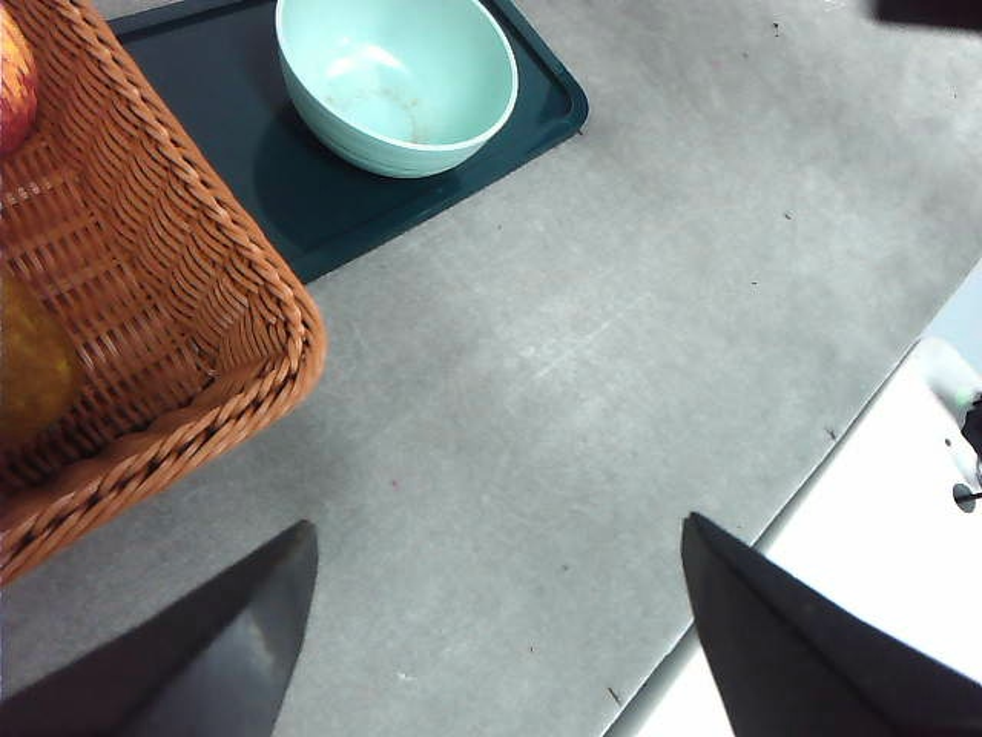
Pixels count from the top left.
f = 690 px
how far forward along the gripper's axis is the wicker basket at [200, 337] relative to the finger tips
Give it in centimeters. Return JSON. Answer: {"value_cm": 17.9}
Where do I need to move, side to side and up and down, to be pointing at the teal bowl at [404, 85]? Give it in centimeters. Return JSON. Positive means left and down. Answer: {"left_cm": 5.8, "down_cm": -8.3}
Determine whether the wicker basket is positioned to the right of the gripper in the frame. Return JSON. Answer: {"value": false}
How far ahead of the fingertips is the teal bowl, measured along the gripper's pointing direction? Give it in centimeters. Return JSON. Answer: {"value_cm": 33.1}
